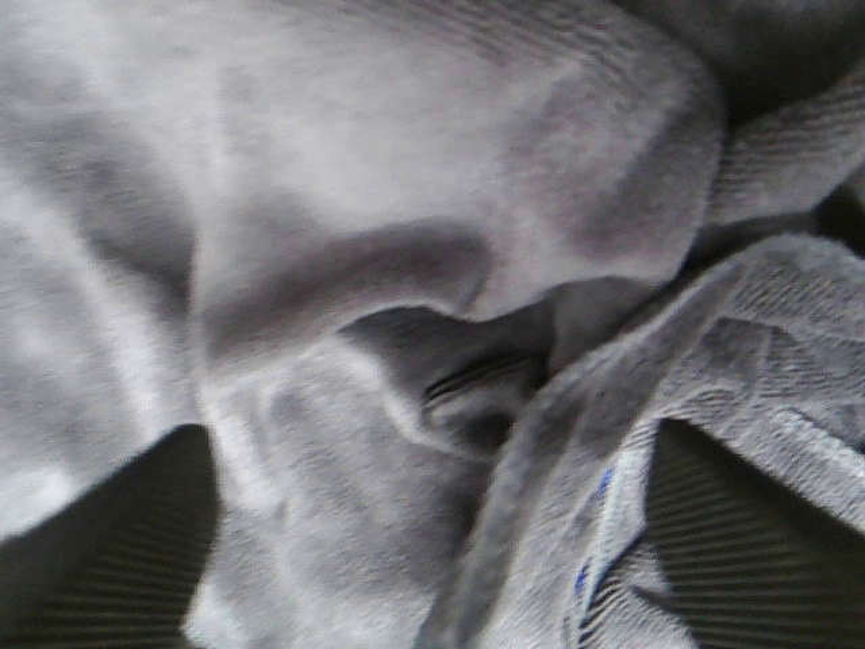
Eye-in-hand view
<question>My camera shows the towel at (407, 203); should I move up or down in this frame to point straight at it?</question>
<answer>up</answer>
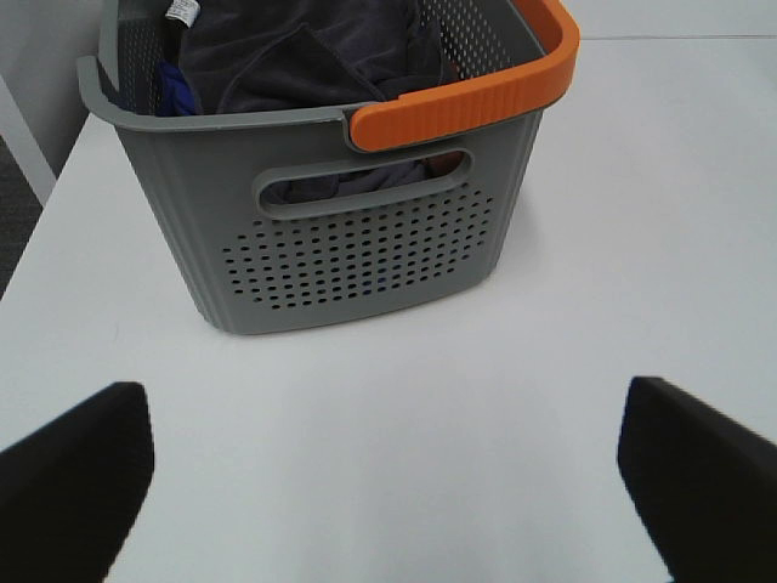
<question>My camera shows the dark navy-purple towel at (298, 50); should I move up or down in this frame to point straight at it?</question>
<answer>up</answer>
